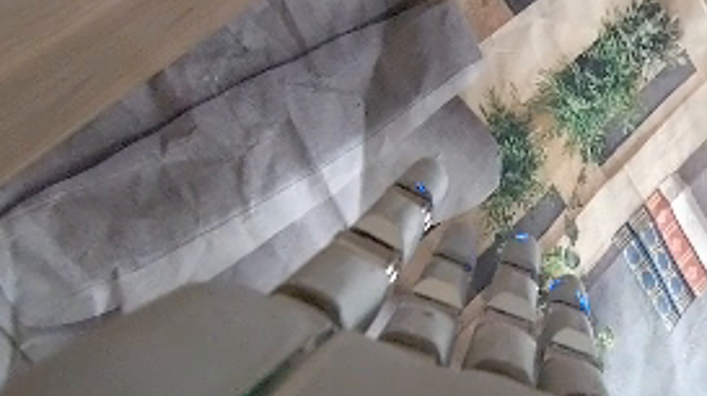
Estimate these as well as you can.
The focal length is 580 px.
[request] How much distance separates the camera from pixel (182, 141)?
(a) 289 mm
(b) 552 mm
(c) 79 mm
(d) 151 mm
[reply] b
[request] Distance from pixel (265, 205) to pixel (182, 141)?
(a) 41 mm
(b) 78 mm
[reply] b
[request] Given pixel (488, 32) and pixel (40, 104), return the one closer to the camera.
(a) pixel (488, 32)
(b) pixel (40, 104)
[reply] b
[request] Give me the depth of pixel (628, 363).
(a) 1178 mm
(b) 2248 mm
(c) 617 mm
(d) 4290 mm
[reply] c
[request] Find the depth of pixel (115, 262).
(a) 272 mm
(b) 1029 mm
(c) 529 mm
[reply] c
[request] Depth reading at pixel (265, 205)?
(a) 1418 mm
(b) 353 mm
(c) 561 mm
(d) 892 mm
[reply] c
[request] Please report the distance between the lens and pixel (506, 94).
(a) 1231 mm
(b) 601 mm
(c) 5171 mm
(d) 2523 mm
[reply] b
